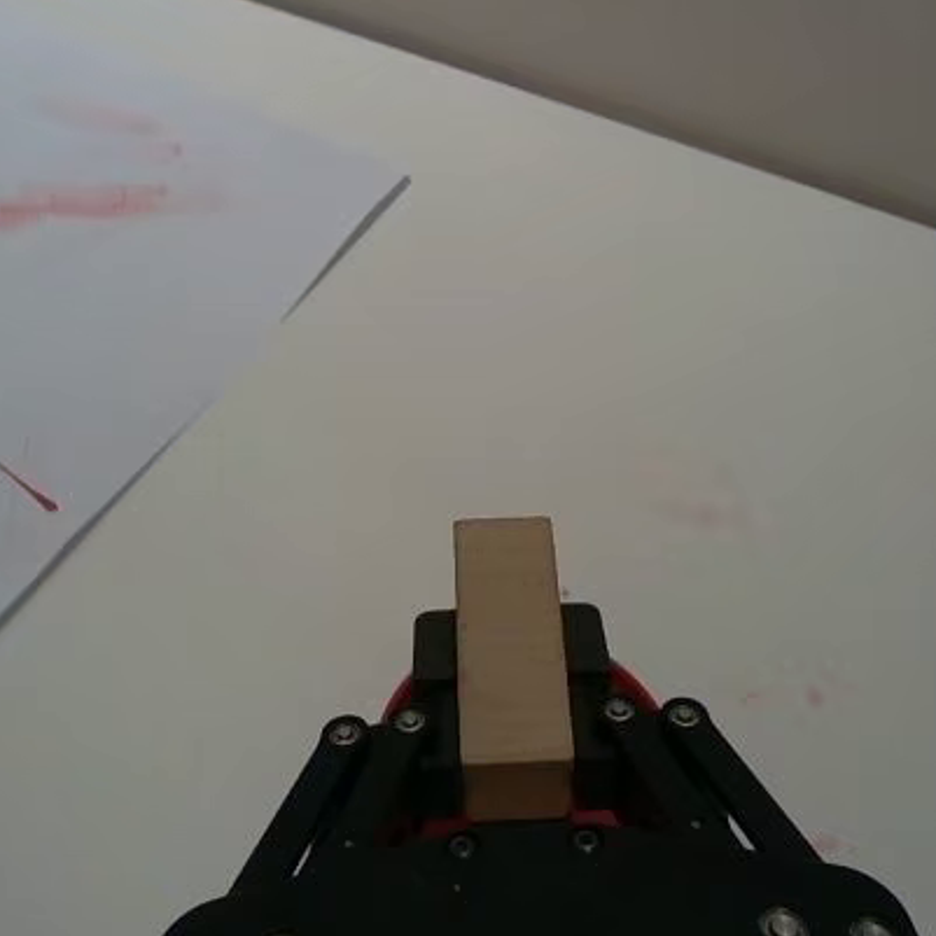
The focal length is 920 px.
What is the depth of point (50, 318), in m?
0.26
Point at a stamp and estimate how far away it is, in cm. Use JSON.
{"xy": [510, 643], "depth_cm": 14.9}
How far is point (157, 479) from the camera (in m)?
0.24
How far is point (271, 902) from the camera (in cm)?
10.3
